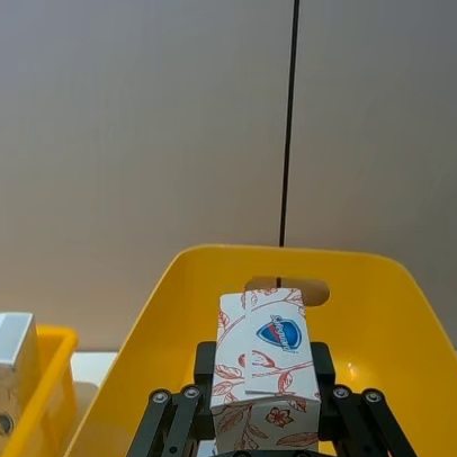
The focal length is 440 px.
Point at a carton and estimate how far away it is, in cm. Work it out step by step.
Location: (262, 366)
Edges: (214, 370), (313, 367)
Size in the image = sqrt((313 - 214)^2 + (370 - 367)^2) = 99 px
True size ≈ 3.4 cm
Distance = focal length * true size / size in the image = 440 * 3.4 / 99 = 15.1 cm
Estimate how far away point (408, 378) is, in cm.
34.0
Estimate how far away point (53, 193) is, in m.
0.38
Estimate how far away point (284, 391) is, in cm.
14.3
